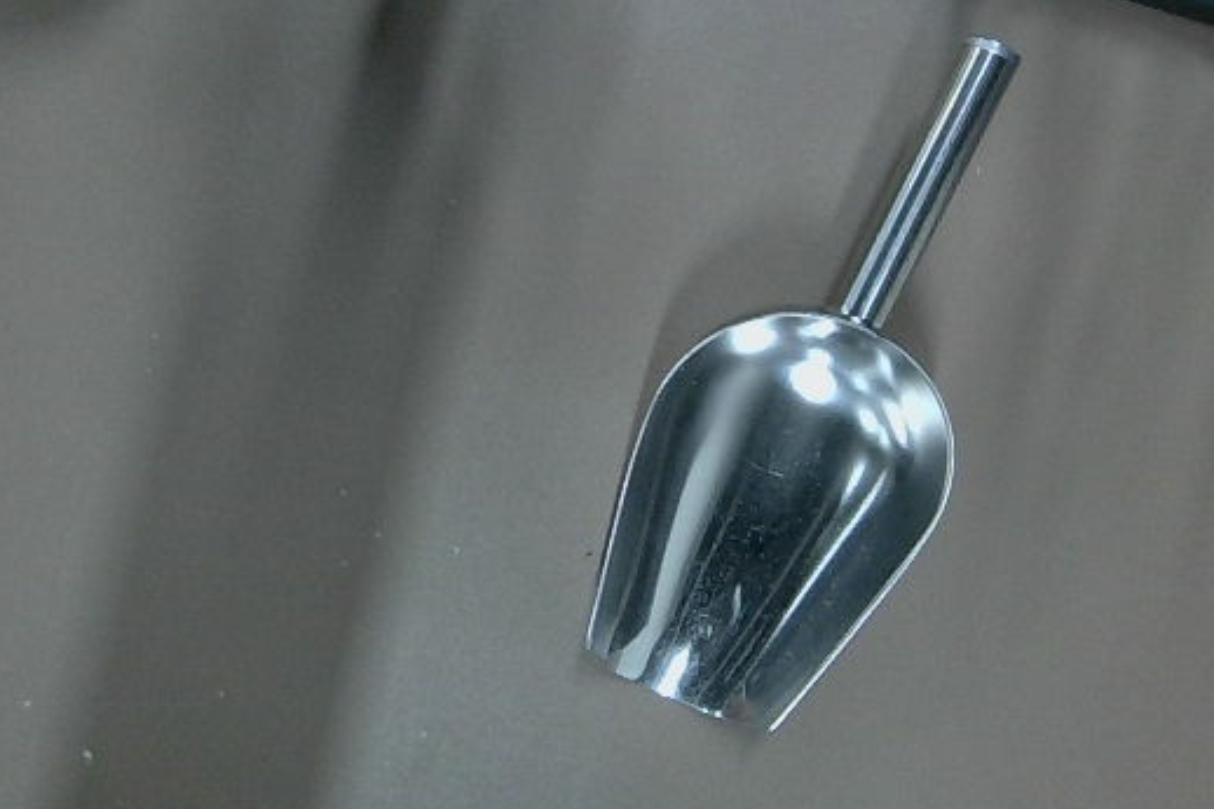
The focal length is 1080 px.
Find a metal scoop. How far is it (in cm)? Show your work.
Pixel: (781, 507)
Edge pixels: (752, 317), (955, 467)
Size in the image = √((955 − 752)² + (467 − 317)²) = 252 px
Actual size ≈ 7.9 cm
Distance = focal length × actual size / size in the image = 1080 × 7.9 / 252 = 33.9 cm
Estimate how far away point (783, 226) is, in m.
0.378
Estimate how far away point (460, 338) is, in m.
0.373
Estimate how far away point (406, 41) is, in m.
0.371
